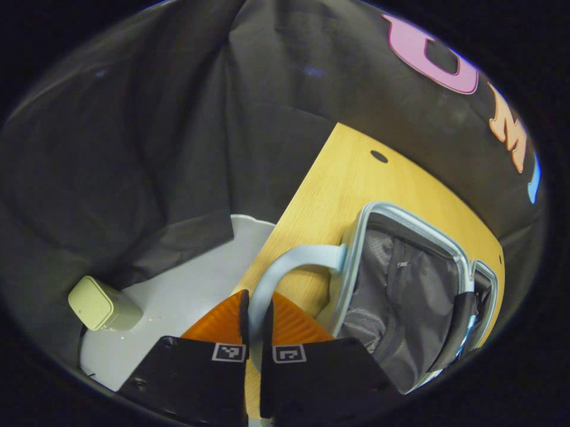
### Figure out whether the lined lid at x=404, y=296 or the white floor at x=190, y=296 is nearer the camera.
the lined lid

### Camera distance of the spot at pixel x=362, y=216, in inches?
around 7.3 in

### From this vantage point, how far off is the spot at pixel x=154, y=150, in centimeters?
around 40.9 cm

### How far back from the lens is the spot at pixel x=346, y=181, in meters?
around 0.342 m

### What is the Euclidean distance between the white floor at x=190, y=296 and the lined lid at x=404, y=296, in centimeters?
around 80.2 cm

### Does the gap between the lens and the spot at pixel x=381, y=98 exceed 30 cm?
yes

